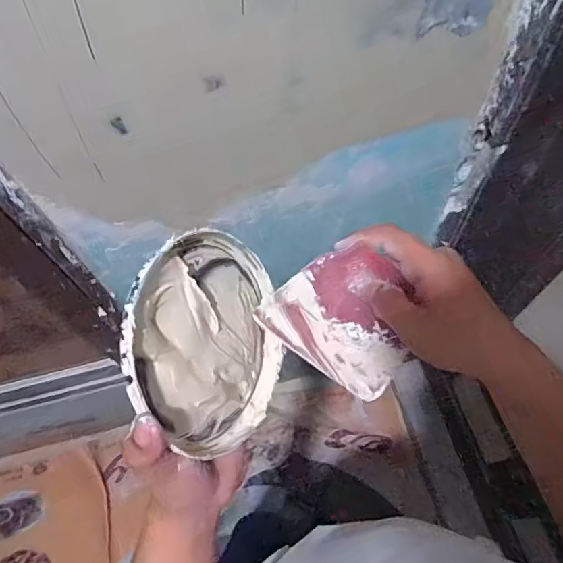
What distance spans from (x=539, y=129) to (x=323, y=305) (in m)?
0.443

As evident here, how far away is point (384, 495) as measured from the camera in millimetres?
1351

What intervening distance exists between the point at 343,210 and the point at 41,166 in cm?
41.2

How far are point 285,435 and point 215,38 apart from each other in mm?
1185

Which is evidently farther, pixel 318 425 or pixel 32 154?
pixel 318 425

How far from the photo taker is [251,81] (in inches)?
19.76

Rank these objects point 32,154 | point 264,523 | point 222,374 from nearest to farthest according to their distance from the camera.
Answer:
point 222,374 < point 32,154 < point 264,523

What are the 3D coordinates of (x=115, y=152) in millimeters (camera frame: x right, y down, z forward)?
(-187, -146, 536)

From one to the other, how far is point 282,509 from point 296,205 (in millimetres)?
997

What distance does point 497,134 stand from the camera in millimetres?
602

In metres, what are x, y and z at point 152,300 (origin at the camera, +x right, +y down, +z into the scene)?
(-0.080, 0.012, 0.296)

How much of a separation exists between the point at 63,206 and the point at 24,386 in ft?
3.152

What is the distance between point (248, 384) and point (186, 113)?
0.309 metres

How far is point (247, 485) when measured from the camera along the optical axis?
1379 millimetres

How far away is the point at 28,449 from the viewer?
152.7 centimetres

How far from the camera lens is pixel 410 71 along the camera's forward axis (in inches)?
21.46

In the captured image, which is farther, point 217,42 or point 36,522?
point 36,522

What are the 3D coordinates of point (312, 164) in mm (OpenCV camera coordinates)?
(42, -157, 639)

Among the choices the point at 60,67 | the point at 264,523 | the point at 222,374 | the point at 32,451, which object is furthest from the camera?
the point at 32,451

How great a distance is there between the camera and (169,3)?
0.412 meters

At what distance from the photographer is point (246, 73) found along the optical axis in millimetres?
491

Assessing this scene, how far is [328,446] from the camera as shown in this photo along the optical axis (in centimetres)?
141.1
